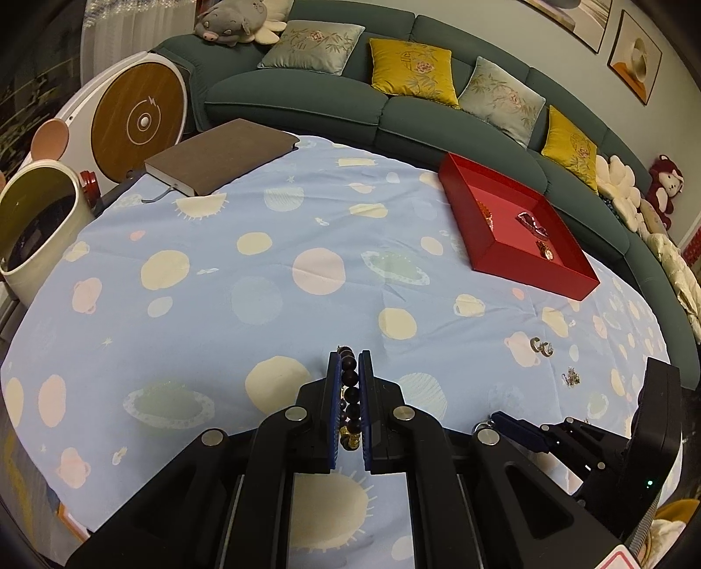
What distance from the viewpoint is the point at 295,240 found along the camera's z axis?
260 millimetres

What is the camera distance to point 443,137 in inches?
31.25

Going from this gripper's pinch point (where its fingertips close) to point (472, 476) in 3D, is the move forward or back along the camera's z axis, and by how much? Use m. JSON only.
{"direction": "back", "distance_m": 0.073}

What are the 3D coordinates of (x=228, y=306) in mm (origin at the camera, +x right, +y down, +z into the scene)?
(-99, 10, 201)

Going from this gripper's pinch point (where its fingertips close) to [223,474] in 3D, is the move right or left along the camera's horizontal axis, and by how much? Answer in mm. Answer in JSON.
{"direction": "left", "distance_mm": 33}

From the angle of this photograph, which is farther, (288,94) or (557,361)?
(288,94)

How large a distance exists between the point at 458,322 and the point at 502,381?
72mm

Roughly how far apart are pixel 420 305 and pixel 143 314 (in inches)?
9.67

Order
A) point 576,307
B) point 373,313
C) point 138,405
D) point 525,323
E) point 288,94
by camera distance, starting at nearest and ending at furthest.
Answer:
1. point 138,405
2. point 373,313
3. point 525,323
4. point 576,307
5. point 288,94

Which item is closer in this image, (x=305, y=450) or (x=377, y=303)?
(x=305, y=450)

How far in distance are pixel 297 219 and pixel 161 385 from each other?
210 mm

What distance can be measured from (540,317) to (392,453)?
0.307 m

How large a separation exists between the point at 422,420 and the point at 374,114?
976mm

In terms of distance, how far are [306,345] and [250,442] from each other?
0.131m

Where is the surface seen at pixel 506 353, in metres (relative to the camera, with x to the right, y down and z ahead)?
(0.152, 0.059, 0.233)

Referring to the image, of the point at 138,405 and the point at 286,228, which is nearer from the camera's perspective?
the point at 138,405

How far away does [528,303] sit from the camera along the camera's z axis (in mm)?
287

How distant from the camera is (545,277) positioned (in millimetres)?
292

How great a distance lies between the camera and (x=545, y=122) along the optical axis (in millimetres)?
984

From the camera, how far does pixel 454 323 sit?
242mm

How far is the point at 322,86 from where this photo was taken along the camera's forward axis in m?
0.791

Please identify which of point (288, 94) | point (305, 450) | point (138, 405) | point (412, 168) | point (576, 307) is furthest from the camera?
point (288, 94)

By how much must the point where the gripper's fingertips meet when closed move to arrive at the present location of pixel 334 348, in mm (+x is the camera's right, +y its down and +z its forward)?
(-13, 6, 71)

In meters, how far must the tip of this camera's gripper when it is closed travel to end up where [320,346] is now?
0.073

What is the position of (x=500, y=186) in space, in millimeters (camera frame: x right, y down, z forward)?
(286, -208, 436)

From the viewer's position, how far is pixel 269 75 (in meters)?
0.787

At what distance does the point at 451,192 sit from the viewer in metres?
0.371
